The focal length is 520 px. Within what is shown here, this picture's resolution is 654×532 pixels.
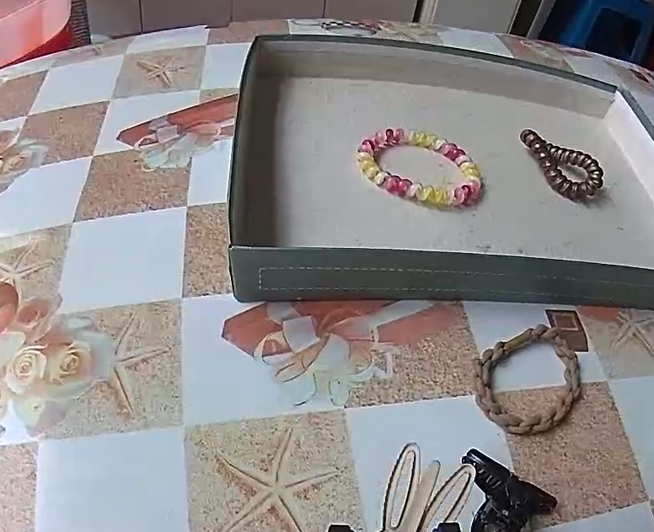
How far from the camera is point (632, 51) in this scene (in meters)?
1.531

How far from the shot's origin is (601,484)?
0.620 feet

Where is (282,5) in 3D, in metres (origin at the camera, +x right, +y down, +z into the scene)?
(-0.163, -0.856, 1.539)

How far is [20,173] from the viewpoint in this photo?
298 mm

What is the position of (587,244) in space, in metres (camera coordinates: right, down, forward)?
(0.151, -0.019, 0.281)

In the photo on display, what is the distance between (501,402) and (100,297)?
0.633 feet

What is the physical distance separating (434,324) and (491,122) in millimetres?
188

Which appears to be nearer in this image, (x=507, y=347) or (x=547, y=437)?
(x=547, y=437)

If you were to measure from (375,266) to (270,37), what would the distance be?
0.703ft

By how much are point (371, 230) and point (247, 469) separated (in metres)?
0.136

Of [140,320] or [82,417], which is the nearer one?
[82,417]

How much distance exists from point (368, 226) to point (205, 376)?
0.114 m

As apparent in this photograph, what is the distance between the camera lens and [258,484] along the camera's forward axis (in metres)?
0.182

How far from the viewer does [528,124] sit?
0.360m

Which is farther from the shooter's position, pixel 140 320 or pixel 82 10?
pixel 82 10

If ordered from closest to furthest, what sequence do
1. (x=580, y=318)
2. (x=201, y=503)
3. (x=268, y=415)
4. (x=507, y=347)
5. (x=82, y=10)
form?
(x=201, y=503) < (x=268, y=415) < (x=507, y=347) < (x=580, y=318) < (x=82, y=10)

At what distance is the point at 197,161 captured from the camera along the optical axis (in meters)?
0.305

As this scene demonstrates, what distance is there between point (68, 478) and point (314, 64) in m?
0.307

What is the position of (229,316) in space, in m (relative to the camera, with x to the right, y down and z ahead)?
(-0.044, 0.022, 0.232)

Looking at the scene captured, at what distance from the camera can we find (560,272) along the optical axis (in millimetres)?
231

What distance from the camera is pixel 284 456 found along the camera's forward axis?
0.191m

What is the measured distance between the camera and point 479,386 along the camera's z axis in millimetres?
210

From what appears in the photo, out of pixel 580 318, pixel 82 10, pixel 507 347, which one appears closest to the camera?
pixel 507 347
